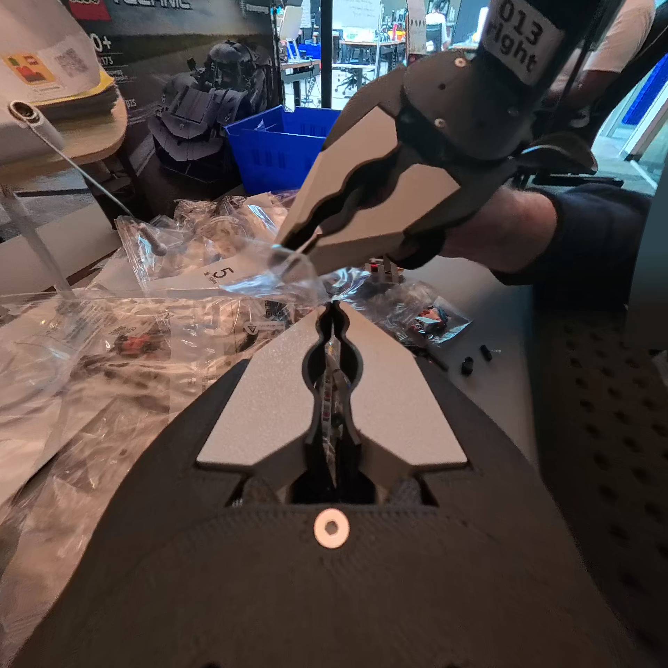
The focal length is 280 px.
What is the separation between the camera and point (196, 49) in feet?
1.289

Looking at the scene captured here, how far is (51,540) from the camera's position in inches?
6.47

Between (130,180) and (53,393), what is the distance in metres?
0.300

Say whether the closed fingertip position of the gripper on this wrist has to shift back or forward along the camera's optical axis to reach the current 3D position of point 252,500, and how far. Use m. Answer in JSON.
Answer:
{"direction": "back", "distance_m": 0.095}

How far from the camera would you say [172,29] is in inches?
14.06

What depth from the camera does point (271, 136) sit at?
431 mm

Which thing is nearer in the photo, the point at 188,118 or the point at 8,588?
the point at 8,588

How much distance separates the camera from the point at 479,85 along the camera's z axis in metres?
0.150

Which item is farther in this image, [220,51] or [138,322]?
[220,51]

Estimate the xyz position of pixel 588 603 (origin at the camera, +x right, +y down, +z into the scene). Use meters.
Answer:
(0.040, 0.042, 0.044)

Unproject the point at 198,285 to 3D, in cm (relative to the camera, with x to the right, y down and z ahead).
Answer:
(-13.8, -5.0, 28.5)

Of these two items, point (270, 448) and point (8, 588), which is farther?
point (8, 588)

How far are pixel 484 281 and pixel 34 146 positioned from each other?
0.407m

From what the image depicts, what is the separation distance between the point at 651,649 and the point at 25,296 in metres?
0.543

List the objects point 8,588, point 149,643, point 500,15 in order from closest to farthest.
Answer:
point 149,643 < point 500,15 < point 8,588

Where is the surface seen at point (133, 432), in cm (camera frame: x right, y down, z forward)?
(-15.0, 7.4, 21.0)

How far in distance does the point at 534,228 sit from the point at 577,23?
141 millimetres

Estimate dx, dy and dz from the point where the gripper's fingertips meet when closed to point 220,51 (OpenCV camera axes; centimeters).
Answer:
(-17.4, -41.7, 27.8)

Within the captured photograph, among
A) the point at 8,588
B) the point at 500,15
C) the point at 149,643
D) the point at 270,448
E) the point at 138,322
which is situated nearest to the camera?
the point at 149,643

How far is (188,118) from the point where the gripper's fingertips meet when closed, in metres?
0.456

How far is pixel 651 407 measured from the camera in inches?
8.41

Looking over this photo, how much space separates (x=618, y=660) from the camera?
0.128ft

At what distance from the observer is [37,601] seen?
0.148 m

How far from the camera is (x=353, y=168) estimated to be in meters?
0.143

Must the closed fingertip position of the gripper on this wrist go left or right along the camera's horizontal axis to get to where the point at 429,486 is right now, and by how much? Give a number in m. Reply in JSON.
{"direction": "right", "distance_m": 0.020}

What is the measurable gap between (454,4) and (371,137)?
250.70 inches

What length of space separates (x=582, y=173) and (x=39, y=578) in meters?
0.695
